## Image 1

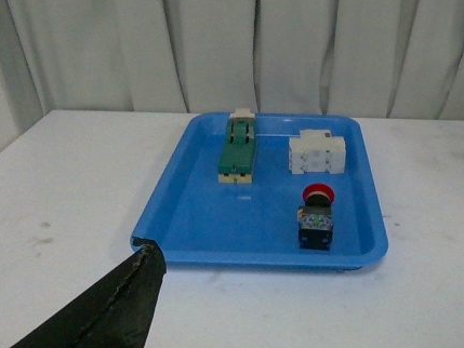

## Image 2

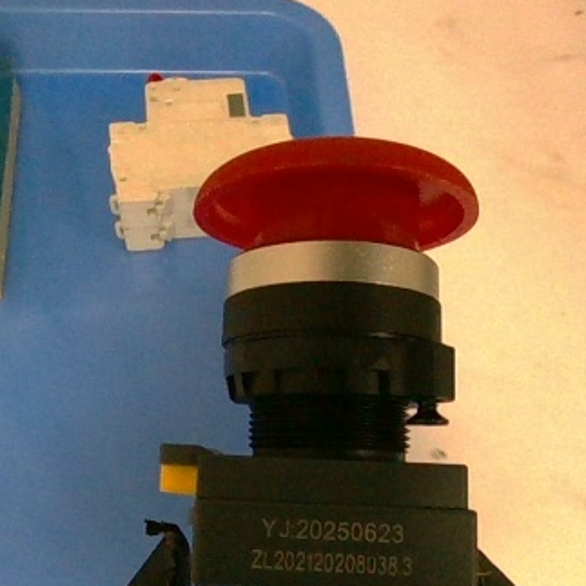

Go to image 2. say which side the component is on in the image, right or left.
Left

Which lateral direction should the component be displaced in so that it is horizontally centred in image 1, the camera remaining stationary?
Left

